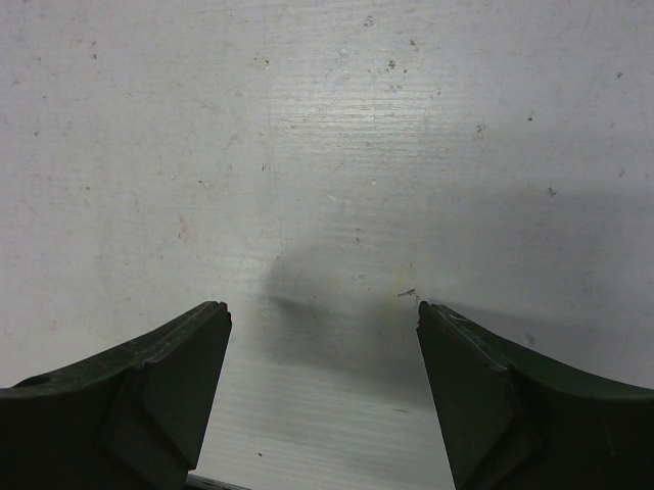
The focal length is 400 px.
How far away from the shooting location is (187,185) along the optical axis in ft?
0.573

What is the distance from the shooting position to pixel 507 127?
137 mm

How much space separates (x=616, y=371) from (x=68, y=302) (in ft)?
0.795

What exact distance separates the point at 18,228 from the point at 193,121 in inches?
4.61

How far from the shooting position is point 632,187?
0.426ft

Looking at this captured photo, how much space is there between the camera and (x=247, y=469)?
18.9 centimetres

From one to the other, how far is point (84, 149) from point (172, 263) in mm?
69

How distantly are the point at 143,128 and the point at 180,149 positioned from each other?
0.021 m

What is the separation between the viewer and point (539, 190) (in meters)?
0.137

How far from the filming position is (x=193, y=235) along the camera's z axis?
0.177m

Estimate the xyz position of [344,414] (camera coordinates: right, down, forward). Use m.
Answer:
(0.008, 0.073, 0.171)

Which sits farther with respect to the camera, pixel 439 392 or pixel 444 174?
pixel 444 174

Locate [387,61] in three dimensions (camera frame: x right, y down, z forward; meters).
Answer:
(0.023, -0.066, 0.144)

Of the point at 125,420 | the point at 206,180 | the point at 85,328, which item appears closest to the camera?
the point at 125,420

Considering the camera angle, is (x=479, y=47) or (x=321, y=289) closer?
(x=479, y=47)

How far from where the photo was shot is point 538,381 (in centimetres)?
7.1

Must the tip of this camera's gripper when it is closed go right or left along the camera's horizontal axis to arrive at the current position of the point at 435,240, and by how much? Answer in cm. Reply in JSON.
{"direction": "right", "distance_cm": 4.4}

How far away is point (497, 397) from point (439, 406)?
4.6 centimetres

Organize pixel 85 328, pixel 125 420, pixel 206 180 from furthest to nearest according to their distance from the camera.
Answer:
pixel 85 328, pixel 206 180, pixel 125 420

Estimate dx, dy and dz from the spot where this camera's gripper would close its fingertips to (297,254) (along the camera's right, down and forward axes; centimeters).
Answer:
(-0.8, -1.4, 1.6)

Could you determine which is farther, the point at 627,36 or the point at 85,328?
the point at 85,328

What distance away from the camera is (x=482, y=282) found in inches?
5.78

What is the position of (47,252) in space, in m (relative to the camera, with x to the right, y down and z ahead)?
(-0.141, 0.005, 0.203)

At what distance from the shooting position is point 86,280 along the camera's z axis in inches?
7.80

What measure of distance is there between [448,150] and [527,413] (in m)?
0.097

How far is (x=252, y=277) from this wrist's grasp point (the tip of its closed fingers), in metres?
0.037

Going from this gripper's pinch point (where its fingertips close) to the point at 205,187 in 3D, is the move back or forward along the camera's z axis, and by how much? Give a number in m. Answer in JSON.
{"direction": "forward", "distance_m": 0.023}
